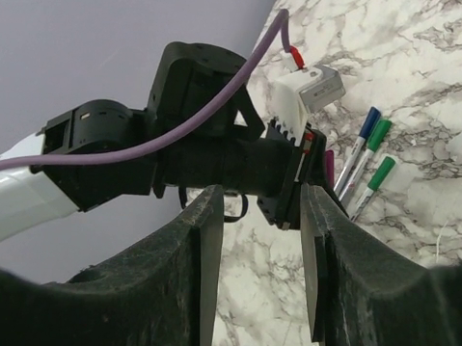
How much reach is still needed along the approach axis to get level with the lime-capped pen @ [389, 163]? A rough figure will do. Estimated 20 centimetres.
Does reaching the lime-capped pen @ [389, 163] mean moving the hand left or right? Right, judging by the image.
